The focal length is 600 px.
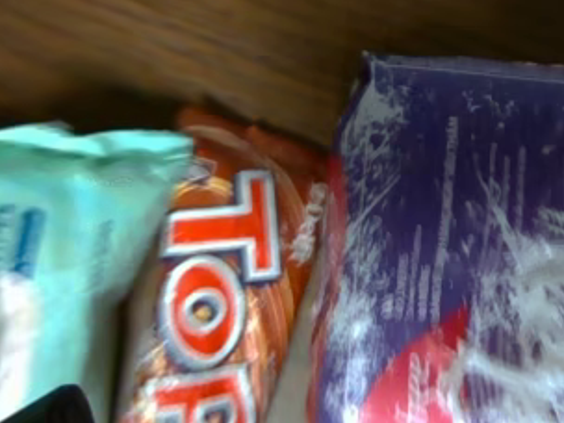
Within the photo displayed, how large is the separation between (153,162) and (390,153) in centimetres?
6.9

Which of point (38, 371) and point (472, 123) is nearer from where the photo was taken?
point (472, 123)

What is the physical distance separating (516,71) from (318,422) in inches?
3.96

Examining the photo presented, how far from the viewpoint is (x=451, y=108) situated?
14.1 cm

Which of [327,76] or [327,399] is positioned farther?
[327,76]

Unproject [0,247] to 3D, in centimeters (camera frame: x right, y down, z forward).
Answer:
(-6.8, 0.9, 15.9)

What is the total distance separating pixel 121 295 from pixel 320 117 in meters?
0.08

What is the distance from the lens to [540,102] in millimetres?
140

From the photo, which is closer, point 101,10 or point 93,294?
point 93,294

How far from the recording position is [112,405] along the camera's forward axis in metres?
0.19

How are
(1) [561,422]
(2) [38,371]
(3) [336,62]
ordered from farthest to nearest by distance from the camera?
(3) [336,62] → (2) [38,371] → (1) [561,422]

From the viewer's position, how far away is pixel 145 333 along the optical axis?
184 millimetres

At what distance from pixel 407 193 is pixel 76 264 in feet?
0.28

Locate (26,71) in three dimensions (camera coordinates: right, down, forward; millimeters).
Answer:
(-79, -44, 202)

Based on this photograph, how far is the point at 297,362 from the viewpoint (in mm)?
200

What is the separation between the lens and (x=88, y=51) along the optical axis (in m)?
0.20

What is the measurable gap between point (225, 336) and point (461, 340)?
73 mm

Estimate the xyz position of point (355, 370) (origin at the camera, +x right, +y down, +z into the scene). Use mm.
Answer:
(18, 38, 144)

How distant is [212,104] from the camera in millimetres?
198

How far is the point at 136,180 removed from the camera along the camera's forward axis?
0.17m

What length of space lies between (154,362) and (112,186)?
0.05 meters

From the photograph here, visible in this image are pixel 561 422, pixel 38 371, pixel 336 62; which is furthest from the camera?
pixel 336 62

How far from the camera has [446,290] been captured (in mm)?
141
